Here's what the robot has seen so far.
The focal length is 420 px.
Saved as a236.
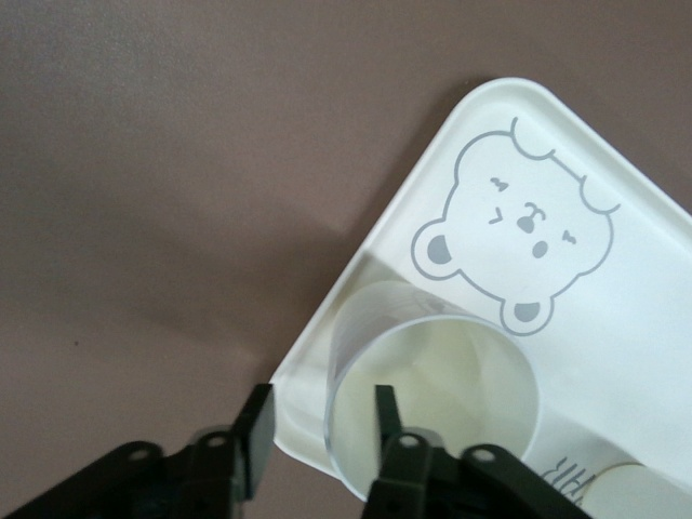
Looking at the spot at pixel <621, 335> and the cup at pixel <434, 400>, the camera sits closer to the cup at pixel <434, 400>.
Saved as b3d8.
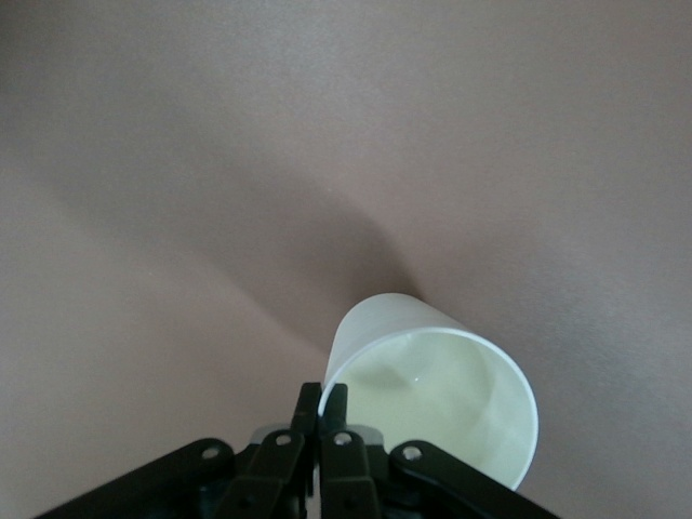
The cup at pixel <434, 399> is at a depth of 194 mm.
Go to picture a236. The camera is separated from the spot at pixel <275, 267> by 207 mm.
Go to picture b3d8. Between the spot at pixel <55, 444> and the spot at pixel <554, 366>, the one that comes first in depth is the spot at pixel <554, 366>.
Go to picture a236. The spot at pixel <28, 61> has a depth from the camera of 175 mm.
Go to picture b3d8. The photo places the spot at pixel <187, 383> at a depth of 246 mm.
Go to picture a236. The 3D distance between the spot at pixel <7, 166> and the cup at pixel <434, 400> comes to 218 mm.
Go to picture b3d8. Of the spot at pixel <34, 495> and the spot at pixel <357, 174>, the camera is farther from the spot at pixel <34, 495>.
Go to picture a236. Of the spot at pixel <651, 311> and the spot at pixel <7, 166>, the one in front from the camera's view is the spot at pixel <7, 166>.
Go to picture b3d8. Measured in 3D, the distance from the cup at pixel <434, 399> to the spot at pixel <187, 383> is 144 mm.
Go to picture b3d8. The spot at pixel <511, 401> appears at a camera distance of 154 mm.
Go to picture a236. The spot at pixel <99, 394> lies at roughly 210 mm from the camera.
